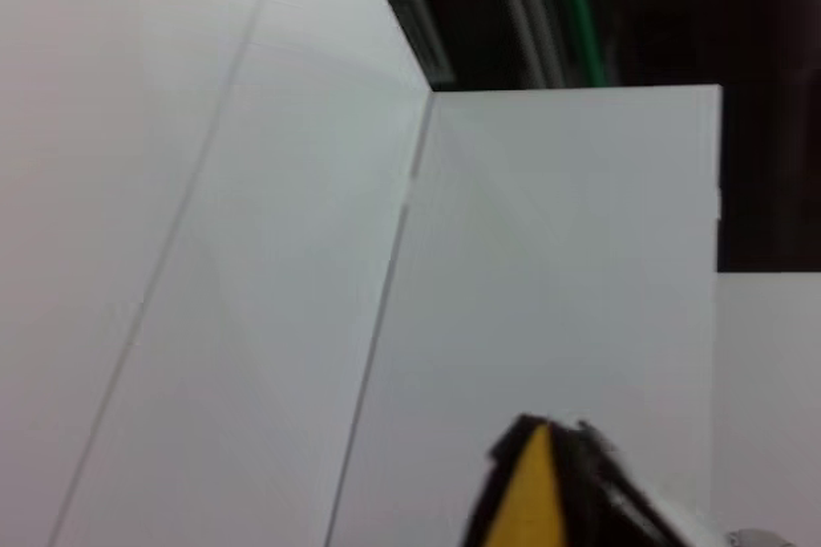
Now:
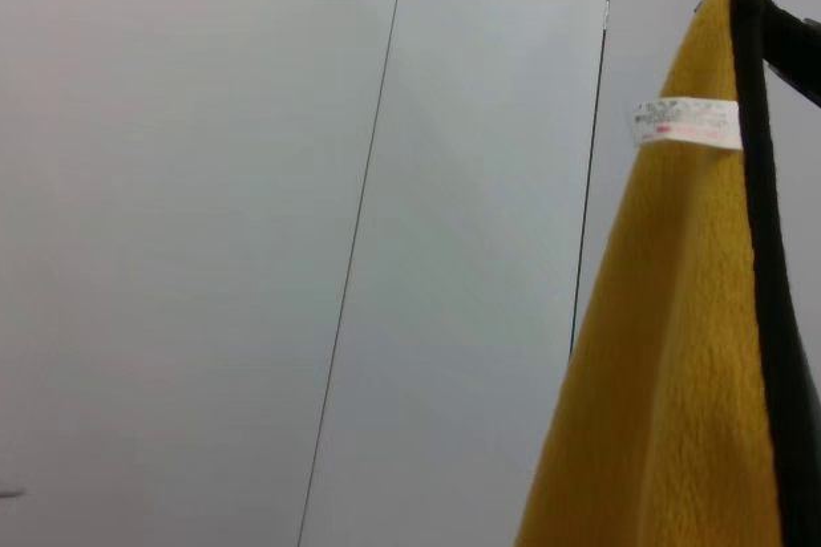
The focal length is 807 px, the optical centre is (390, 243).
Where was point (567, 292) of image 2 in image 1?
[336, 470]
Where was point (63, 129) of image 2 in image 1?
out of view
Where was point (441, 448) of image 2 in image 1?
out of view
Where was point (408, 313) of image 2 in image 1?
[156, 492]
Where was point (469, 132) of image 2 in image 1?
[258, 291]
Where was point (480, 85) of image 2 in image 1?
[277, 244]
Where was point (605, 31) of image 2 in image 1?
[406, 207]
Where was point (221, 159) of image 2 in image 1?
out of view
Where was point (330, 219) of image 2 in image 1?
[80, 376]
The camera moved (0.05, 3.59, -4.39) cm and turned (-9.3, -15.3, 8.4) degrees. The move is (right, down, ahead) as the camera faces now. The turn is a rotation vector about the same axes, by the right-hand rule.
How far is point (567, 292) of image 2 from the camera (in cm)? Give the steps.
Same point in image 1: (336, 470)
Lens distortion: small
Corrected for the turn = (336, 470) rotated by (9.3, 15.3, -8.4) degrees = (576, 326)
Shift in y = 326 - 292 = 34 px
Pixels from centre = 326 - 243 = 83 px
Depth = (focal length × move down - pixels from centre × move ahead) / shift = (807 × 3.59 - 83 × (-4.39)) / 34 = (2897.13 - (-364.37)) / 34 = 3261.5 / 34 = 95.9 cm
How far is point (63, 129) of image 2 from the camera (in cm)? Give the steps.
Same point in image 1: out of view, so can't triangulate
Estimated depth ≈ 49.4 cm
